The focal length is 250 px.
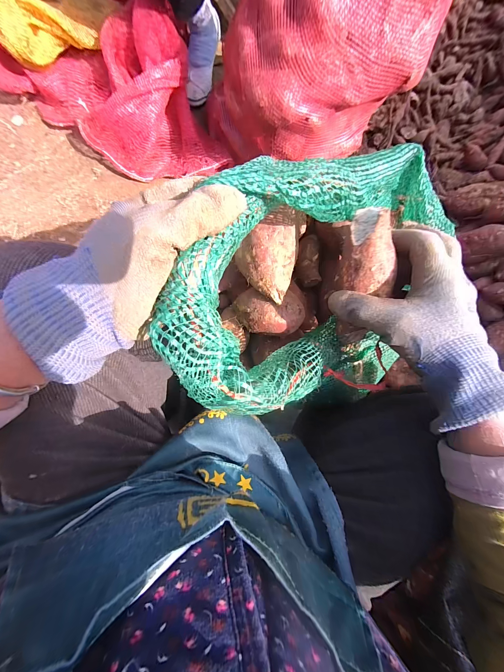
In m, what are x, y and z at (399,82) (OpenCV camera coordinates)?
(0.252, -0.431, 0.421)

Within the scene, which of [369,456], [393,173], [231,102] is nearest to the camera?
[393,173]

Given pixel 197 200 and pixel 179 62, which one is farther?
pixel 179 62

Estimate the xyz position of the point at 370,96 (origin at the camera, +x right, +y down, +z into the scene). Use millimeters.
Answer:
(207, -419, 432)

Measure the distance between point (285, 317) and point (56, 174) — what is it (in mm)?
759

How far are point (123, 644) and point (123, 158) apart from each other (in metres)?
0.80

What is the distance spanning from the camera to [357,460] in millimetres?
277

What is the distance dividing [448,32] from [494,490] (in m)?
1.36

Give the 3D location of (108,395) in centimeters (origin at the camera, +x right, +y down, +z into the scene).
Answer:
(-13.3, 5.5, 22.9)

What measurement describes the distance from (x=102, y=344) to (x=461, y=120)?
1125mm

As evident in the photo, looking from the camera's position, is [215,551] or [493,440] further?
[493,440]

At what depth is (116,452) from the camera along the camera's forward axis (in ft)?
0.83

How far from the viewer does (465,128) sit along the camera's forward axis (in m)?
0.73

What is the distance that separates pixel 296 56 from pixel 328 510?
640 mm

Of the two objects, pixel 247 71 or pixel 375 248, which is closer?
pixel 375 248

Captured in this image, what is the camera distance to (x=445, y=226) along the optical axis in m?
0.28

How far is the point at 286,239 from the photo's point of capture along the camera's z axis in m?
0.25

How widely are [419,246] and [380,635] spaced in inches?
11.08

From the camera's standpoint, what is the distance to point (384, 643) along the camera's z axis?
6.19 inches

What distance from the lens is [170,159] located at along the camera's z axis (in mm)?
652

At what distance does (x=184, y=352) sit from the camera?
15.2 centimetres

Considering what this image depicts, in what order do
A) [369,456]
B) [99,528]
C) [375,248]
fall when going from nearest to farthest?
[99,528] < [375,248] < [369,456]

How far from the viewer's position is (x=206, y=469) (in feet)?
0.91
